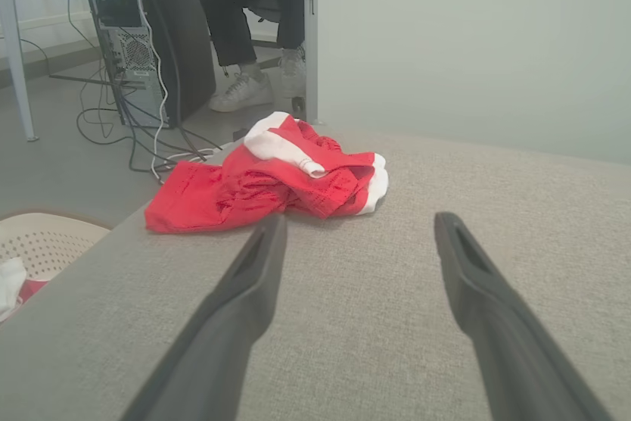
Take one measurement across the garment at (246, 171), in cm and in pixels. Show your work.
True size ≈ 20.1 cm
Edge pixels: (167, 180), (380, 156)
Size in pixels = √((380 - 167)² + (180 - 156)²) = 214 px
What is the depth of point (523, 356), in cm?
6.3
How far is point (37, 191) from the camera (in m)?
1.02
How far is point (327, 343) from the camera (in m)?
0.23
